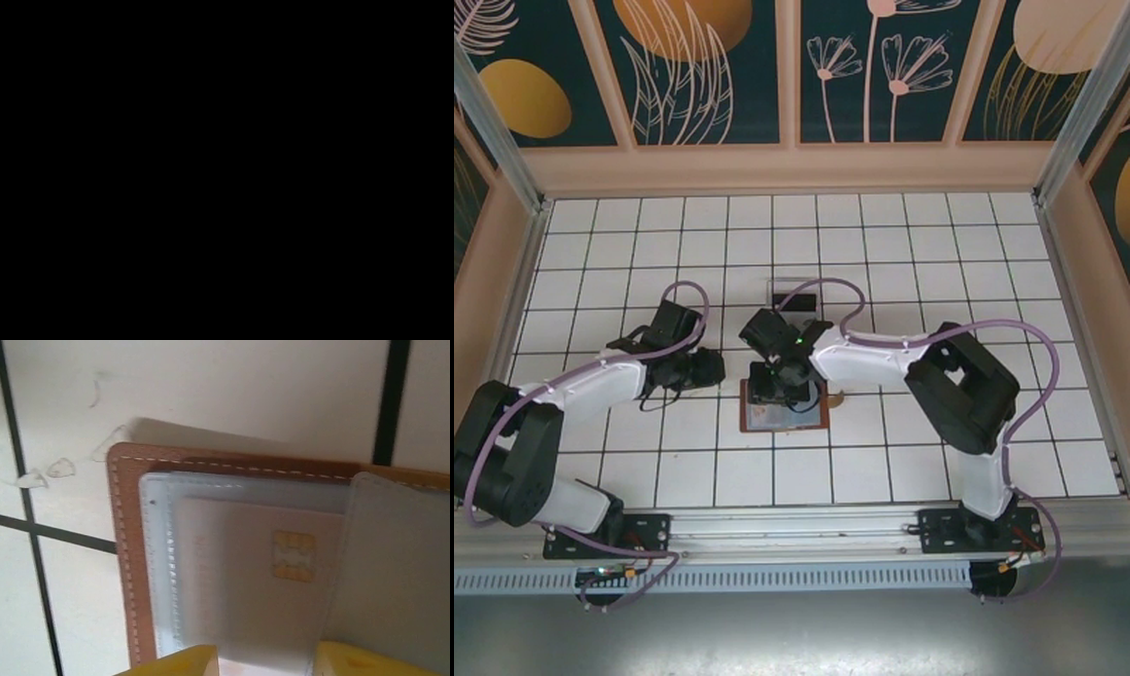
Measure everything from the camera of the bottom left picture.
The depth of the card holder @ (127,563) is 106 millimetres.
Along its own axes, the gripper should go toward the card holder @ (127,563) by 37 millimetres left and 14 millimetres up.
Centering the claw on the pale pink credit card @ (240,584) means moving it 6 millimetres left and 17 millimetres up.
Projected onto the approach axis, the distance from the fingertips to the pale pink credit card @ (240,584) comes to 7 millimetres.
